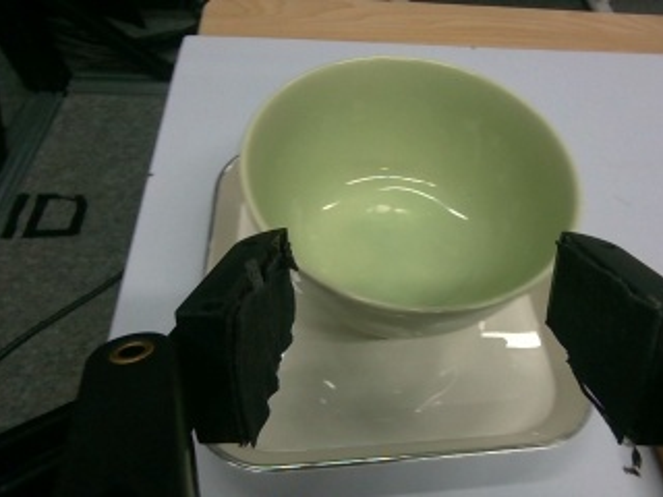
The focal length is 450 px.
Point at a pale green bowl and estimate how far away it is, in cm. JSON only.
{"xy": [407, 168], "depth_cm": 21.9}
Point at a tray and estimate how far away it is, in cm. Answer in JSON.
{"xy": [465, 392], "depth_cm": 18.0}
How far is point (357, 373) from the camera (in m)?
0.18
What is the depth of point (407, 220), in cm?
21.4
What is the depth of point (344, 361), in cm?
18.2
